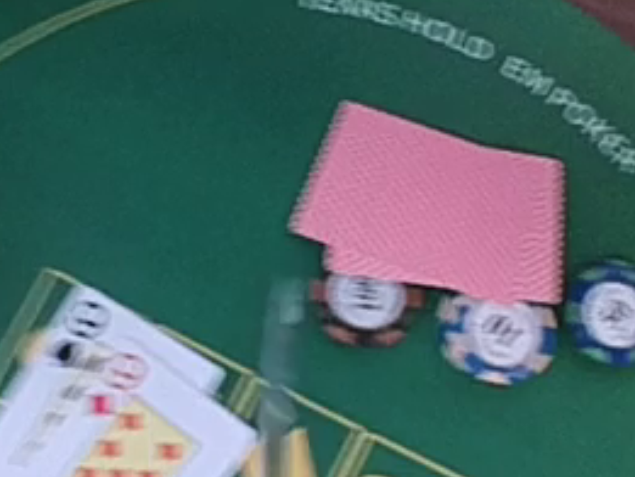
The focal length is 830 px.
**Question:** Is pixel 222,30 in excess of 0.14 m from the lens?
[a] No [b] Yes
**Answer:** b

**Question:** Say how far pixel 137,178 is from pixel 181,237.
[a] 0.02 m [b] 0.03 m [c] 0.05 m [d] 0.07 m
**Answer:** b

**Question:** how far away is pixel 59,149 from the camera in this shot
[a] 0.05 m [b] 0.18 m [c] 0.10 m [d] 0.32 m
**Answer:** d

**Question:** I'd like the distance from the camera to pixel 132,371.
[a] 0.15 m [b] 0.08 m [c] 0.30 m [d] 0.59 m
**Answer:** c

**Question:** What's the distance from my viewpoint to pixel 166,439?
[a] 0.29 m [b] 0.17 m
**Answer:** a

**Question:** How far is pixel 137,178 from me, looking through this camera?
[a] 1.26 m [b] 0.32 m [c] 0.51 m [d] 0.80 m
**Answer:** b

